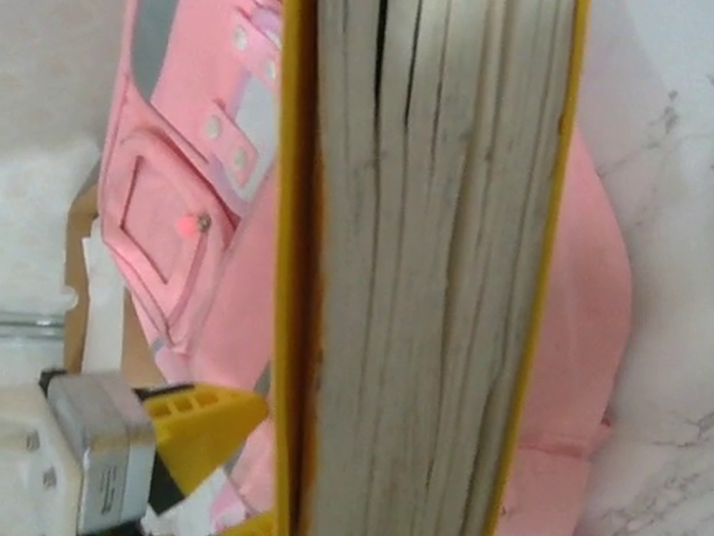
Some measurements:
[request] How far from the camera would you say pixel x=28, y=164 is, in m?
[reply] 0.696 metres
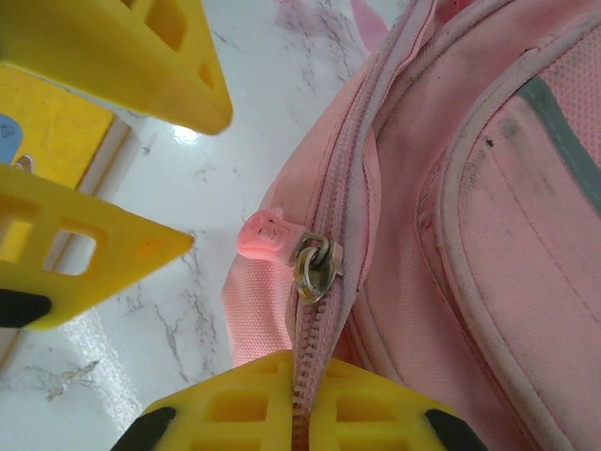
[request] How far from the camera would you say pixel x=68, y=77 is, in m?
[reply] 0.094 metres
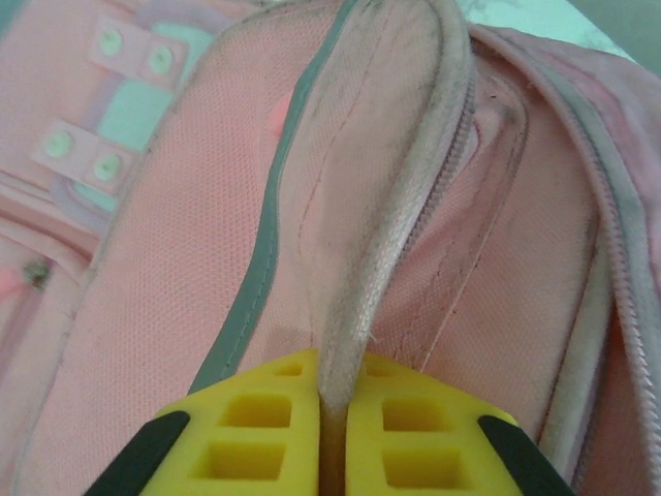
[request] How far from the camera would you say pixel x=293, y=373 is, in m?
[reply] 0.080 metres
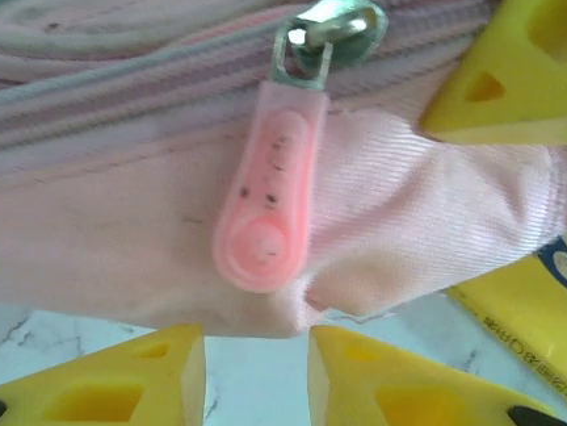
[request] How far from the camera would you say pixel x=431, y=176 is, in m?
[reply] 0.091 metres
